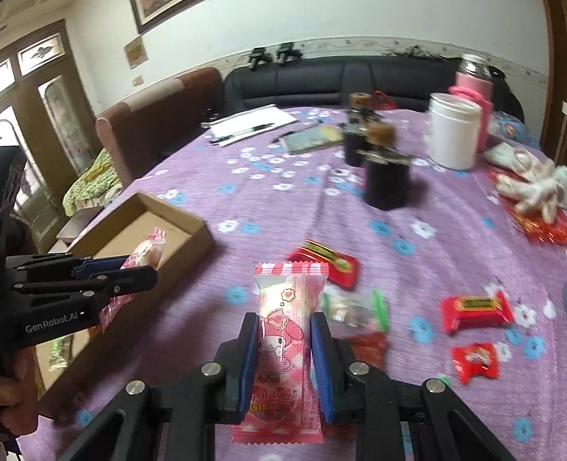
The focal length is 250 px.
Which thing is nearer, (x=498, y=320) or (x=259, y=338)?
(x=259, y=338)

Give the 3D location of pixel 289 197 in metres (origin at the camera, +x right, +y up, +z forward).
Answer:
(0.008, 0.041, 0.321)

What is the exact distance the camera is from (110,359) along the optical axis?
18.6cm

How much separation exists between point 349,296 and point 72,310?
202 millimetres

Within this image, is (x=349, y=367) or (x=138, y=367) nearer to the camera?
(x=349, y=367)

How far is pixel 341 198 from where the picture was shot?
0.987 feet

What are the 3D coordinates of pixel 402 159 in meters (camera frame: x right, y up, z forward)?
(0.129, 0.080, 0.250)

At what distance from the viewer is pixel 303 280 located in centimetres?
12.8

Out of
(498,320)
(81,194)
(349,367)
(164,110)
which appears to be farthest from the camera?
(81,194)

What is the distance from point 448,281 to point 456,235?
6.3 cm

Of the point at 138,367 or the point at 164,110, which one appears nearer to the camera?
the point at 138,367

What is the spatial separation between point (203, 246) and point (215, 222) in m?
0.056

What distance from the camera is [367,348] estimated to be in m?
0.154

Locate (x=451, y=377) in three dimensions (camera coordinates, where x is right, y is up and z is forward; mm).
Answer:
(124, -104, 132)

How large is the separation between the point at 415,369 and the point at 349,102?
1.366 m

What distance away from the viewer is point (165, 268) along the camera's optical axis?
0.229 m

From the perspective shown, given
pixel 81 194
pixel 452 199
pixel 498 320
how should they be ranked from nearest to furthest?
pixel 498 320, pixel 452 199, pixel 81 194

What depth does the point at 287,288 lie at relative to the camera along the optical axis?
0.407 feet

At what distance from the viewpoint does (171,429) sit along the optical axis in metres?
0.045

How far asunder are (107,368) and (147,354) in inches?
2.13

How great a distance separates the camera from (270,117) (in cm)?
60.4

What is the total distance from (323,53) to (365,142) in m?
1.414

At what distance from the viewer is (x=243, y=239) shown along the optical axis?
28.2 centimetres
